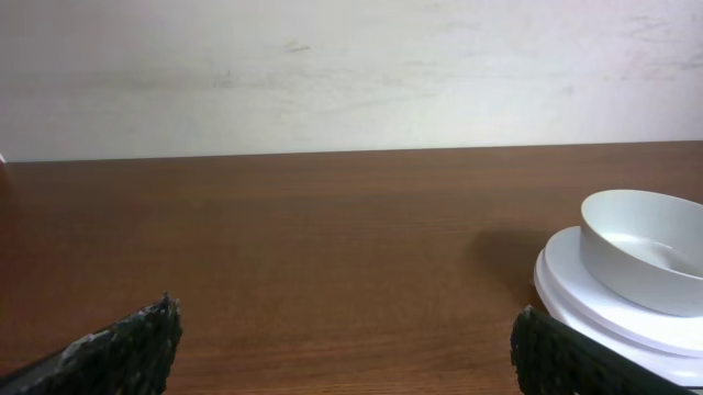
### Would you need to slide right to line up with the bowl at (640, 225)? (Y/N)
Y

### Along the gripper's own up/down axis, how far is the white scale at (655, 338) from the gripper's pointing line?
down: 12.8 cm

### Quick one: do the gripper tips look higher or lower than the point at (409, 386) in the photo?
higher

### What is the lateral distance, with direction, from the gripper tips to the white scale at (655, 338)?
right: 21.6 cm

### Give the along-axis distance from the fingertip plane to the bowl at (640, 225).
approximately 21.1 cm

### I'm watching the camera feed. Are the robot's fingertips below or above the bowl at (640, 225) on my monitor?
below

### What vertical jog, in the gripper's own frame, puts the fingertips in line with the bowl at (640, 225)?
down: 9.3 cm

